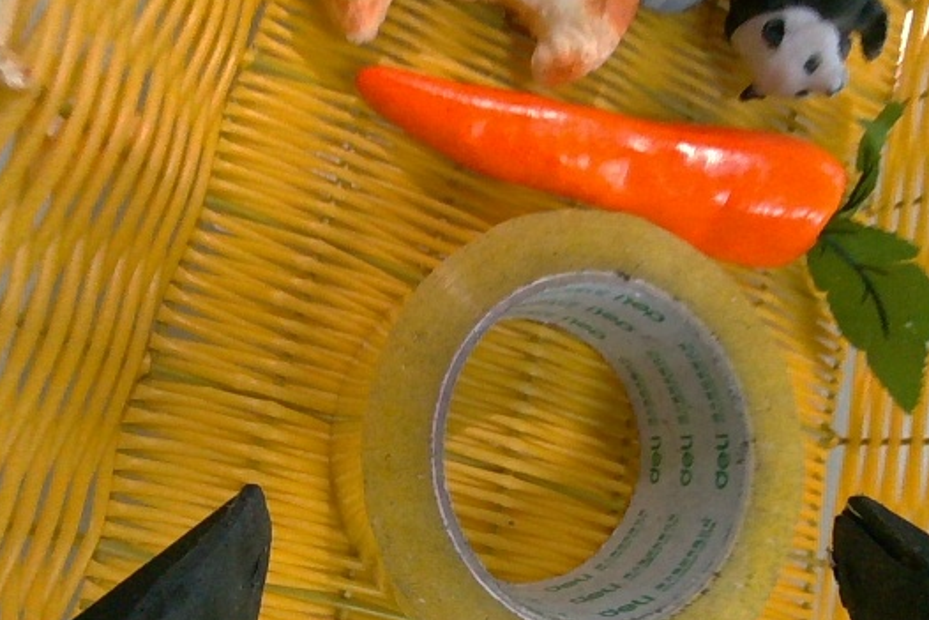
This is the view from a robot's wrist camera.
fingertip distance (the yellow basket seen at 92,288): 110 millimetres
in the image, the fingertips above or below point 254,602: above
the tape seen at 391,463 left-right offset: left 26 millimetres
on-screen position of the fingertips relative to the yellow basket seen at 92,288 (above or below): below
